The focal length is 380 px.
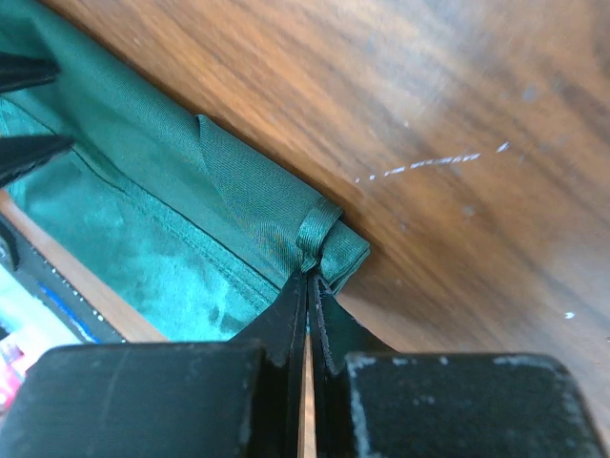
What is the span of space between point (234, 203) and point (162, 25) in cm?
6.6

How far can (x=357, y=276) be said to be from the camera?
14.1 centimetres

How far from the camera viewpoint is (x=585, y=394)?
11.4 centimetres

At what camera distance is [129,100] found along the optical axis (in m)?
0.141

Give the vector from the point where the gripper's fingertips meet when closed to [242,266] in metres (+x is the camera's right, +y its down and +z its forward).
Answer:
(-0.030, -0.004, 0.017)

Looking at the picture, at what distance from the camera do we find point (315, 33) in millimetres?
101

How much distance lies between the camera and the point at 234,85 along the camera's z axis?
0.411 ft

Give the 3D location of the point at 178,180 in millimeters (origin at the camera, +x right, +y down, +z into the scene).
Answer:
(-57, -23, 160)

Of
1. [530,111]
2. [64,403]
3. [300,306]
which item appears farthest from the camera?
[300,306]

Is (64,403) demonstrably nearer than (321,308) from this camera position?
Yes

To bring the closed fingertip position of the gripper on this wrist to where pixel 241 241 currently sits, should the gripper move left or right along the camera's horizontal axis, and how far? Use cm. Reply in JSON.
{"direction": "left", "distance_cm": 2.9}

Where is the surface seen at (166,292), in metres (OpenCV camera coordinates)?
(-0.088, 0.035, 0.225)

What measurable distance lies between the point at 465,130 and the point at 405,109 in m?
0.016

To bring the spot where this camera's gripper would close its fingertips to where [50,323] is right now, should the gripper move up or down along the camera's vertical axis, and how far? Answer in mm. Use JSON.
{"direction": "down", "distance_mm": 97}

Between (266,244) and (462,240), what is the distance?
0.067m

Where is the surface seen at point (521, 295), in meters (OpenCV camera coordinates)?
(0.061, 0.018, 0.108)

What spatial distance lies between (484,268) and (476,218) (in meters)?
0.017

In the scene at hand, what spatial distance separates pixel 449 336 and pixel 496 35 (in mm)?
95

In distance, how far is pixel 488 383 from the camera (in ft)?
0.104

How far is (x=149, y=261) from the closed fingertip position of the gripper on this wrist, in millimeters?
117

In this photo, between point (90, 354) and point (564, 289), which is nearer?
point (90, 354)

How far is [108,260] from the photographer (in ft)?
0.801

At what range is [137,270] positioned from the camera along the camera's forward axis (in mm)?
230

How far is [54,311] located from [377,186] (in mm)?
453

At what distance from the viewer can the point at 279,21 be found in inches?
4.12

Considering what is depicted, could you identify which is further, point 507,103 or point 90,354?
point 507,103

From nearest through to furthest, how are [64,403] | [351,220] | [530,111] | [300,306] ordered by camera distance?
[64,403] → [530,111] → [300,306] → [351,220]
